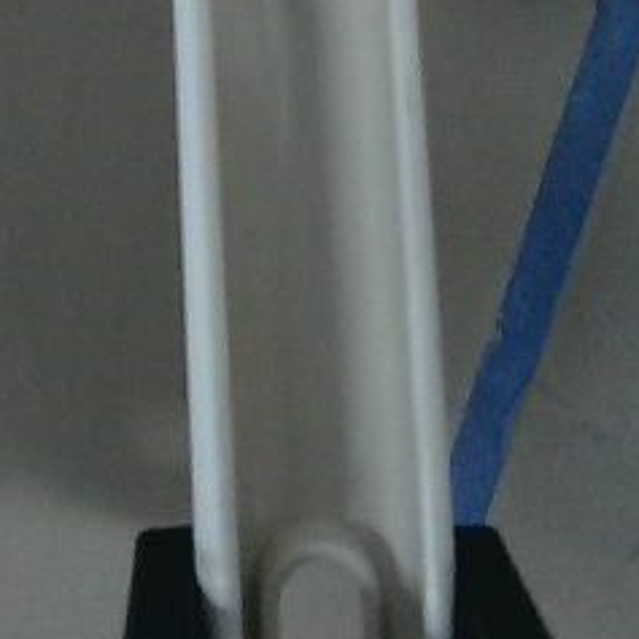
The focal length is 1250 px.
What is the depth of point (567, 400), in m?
0.23
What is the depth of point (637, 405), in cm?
22.9
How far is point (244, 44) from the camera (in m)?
0.16
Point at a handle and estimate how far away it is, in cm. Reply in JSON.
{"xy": [316, 419], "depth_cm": 15.2}
